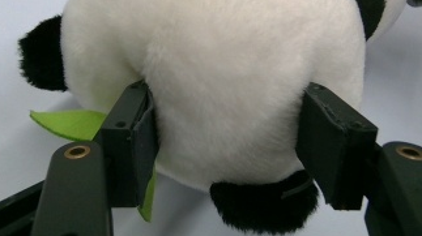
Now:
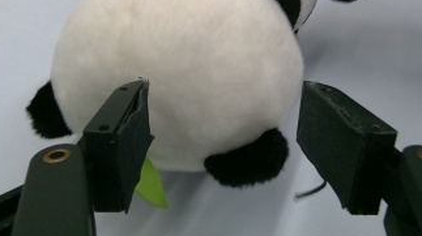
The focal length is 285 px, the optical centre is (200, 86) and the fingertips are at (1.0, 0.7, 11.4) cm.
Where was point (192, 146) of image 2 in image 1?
[205, 165]
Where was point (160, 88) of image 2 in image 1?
[199, 88]
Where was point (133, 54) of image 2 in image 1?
[182, 31]
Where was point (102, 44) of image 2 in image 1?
[144, 2]
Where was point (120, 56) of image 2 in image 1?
[163, 28]
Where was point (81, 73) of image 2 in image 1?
[109, 33]
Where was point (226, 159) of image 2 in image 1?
[240, 192]
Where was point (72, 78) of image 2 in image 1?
[96, 34]
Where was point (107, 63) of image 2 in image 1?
[143, 31]
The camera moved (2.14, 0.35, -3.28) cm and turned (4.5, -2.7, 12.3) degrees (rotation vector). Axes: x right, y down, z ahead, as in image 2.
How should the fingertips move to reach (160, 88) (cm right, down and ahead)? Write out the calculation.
Match in image 1: (199, 88)
Lens distortion: small
Corrected for the turn = (199, 88) rotated by (-4.5, 2.7, -12.3) degrees = (215, 109)
Parallax in x = 215 − 160 = 55 px
Pixels from centre = 215 − 200 = 15 px
Depth = (focal length × move right − pixels from centre × move ahead) / parallax = (285 × 2.14 − 15 × (-3.28)) / 55 = (609.9 − (-49.2)) / 55 = 659.1 / 55 = 12.0 cm
Right of the camera = (x − centre x) × depth / focal length = (160 − 200) × 12.0 / 285 = -1.7 cm
Down from the camera = (y − centre y) × depth / focal length = (88 − 86) × 12.0 / 285 = 0.1 cm
From the fingertips = (right, down, depth) − fingertips = (-1.7, 0.1, 12.0) − (1.0, 0.7, 11.4) = (-2.7, -0.6, 0.6) cm
Is that point where the fingertips would close? maybe
